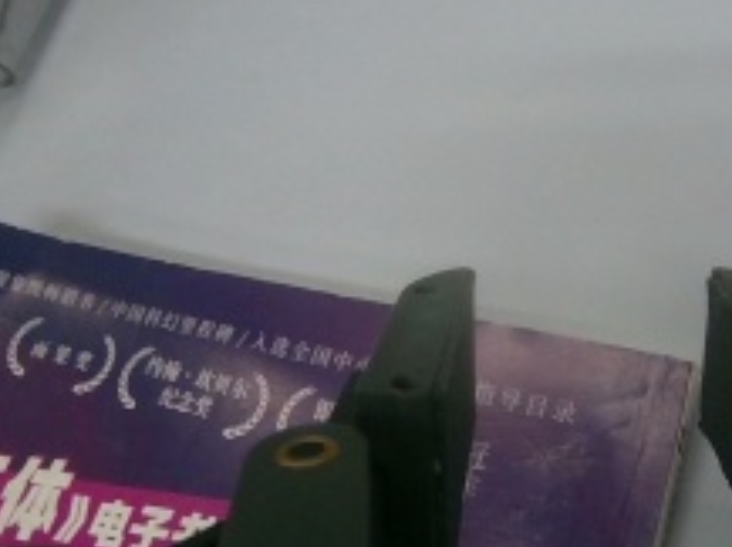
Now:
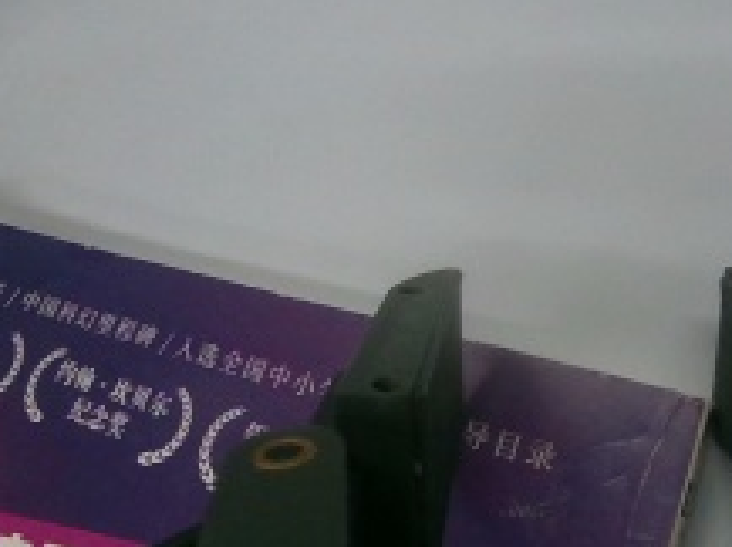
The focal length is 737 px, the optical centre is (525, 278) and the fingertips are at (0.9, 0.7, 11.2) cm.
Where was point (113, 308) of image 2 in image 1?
[193, 312]
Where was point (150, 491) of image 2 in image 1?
[235, 459]
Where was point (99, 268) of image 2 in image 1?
[179, 279]
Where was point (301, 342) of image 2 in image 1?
[361, 333]
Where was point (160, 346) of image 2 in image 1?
[237, 341]
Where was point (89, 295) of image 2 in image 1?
[171, 302]
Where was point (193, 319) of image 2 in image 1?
[265, 318]
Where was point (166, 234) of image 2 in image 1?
[231, 253]
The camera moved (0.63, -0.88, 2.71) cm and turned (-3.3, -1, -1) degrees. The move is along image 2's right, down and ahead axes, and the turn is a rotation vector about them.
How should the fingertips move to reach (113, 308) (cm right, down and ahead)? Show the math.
Same point in image 1: (193, 312)
Lens distortion: small
With the camera's turn undone = (193, 312) rotated by (3.3, 1, 1) degrees = (208, 264)
Disparity in x = 208 − 113 = 95 px
Pixels from centre = 208 − 525 = -317 px
Depth = (focal length × move right − pixels from centre × move ahead) ÷ disparity = (737 × 0.63 − (-317) × 2.71) ÷ 95 = (464.31 − (-859.07)) ÷ 95 = 1323.38 ÷ 95 = 13.9 cm
Right of the camera = (x − centre x) × depth ÷ focal length = (113 − 525) × 13.9 ÷ 737 = -7.8 cm
Down from the camera = (y − centre y) × depth ÷ focal length = (308 − 278) × 13.9 ÷ 737 = 0.6 cm
Offset = (right, down, depth) − fingertips = (-7.8, 0.6, 13.9) − (0.9, 0.7, 11.2) = (-8.7, -0.1, 2.7) cm
Between the fingers? no
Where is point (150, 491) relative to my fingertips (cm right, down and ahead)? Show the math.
Same point in image 1: (235, 459)
Lens distortion: small
With the camera's turn undone = (235, 459) rotated by (3.3, 1, 1) degrees = (250, 409)
Disparity in x = 250 − 150 = 100 px
Pixels from centre = 250 − 525 = -275 px
Depth = (focal length × move right − pixels from centre × move ahead) ÷ disparity = (737 × 0.63 − (-275) × 2.71) ÷ 100 = (464.31 − (-745.25)) ÷ 100 = 1209.56 ÷ 100 = 12.1 cm
Right of the camera = (x − centre x) × depth ÷ focal length = (150 − 525) × 12.1 ÷ 737 = -6.2 cm
Down from the camera = (y − centre y) × depth ÷ focal length = (491 − 278) × 12.1 ÷ 737 = 3.5 cm
Offset = (right, down, depth) − fingertips = (-6.2, 3.5, 12.1) − (0.9, 0.7, 11.2) = (-7.1, 2.8, 0.9) cm
Between the fingers? no
